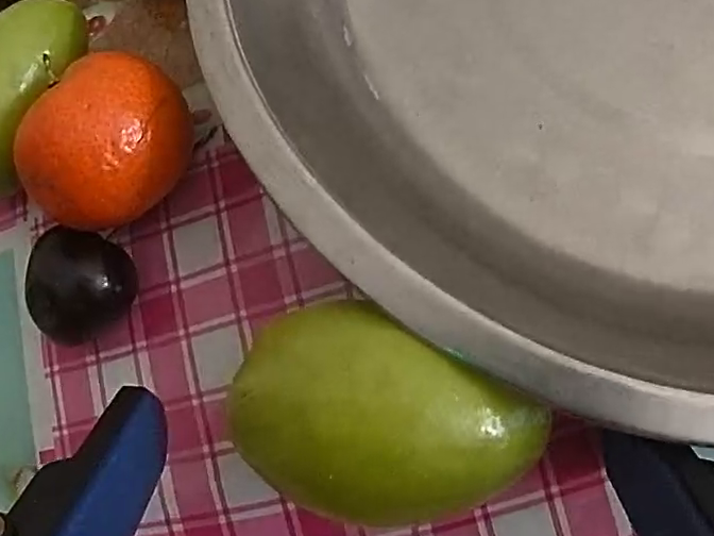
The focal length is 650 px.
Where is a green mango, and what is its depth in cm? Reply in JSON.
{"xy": [383, 417], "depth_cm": 9.4}
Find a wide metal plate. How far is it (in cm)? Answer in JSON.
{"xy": [649, 2], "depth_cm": 14.1}
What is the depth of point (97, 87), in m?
0.12
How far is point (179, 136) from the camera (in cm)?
13.0
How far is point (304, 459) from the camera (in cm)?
9.7
